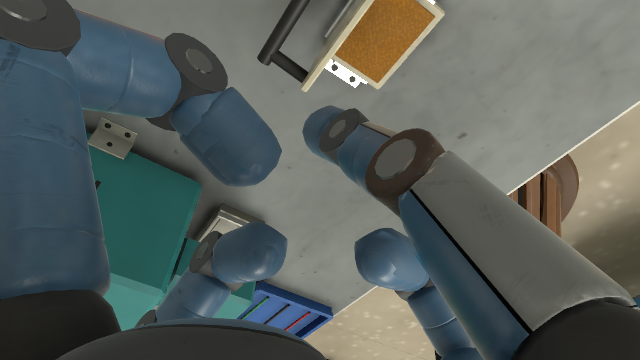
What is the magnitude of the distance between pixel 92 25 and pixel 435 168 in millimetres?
81

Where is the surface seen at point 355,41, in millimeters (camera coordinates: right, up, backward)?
(28, 110, -309)

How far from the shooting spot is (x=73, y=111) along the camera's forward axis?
0.070m

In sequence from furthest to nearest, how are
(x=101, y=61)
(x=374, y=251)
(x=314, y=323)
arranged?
1. (x=314, y=323)
2. (x=374, y=251)
3. (x=101, y=61)

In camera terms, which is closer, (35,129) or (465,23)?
(35,129)

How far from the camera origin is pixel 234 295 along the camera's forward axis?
37.8 centimetres

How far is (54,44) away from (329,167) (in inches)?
14.07

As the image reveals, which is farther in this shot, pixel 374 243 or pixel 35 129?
pixel 374 243

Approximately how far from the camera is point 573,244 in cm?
174.5

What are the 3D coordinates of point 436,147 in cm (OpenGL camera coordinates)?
(2.9, 0.8, -9.6)

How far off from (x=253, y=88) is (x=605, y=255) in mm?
2028

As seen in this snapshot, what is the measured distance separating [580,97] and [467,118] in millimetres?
101

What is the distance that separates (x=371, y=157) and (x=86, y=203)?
7.2 cm

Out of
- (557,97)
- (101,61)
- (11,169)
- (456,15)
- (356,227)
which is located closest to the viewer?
(11,169)

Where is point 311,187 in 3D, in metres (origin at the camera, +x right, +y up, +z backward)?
(-0.010, -0.009, -0.446)

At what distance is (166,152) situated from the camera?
41.6 centimetres

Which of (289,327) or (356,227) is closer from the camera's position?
(356,227)

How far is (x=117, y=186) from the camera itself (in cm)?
36.6

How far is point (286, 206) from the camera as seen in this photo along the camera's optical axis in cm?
46.8

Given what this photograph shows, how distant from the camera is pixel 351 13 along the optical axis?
0.241 metres

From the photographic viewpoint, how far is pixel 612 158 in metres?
1.415

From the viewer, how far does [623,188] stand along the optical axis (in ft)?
4.961

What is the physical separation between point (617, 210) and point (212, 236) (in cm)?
190.8
